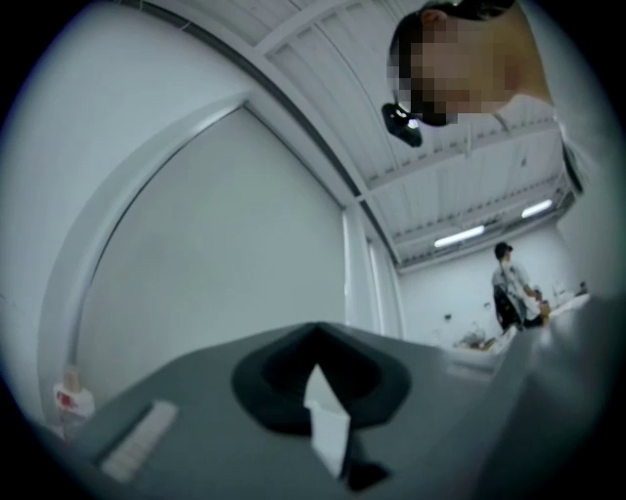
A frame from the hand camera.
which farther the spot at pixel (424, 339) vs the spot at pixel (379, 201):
spot at pixel (424, 339)
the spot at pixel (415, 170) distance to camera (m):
1.42
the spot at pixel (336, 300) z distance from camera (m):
1.04
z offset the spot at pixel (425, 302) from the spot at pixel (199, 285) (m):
2.78
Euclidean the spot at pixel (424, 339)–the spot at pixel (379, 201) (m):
3.50
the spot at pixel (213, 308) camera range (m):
0.39
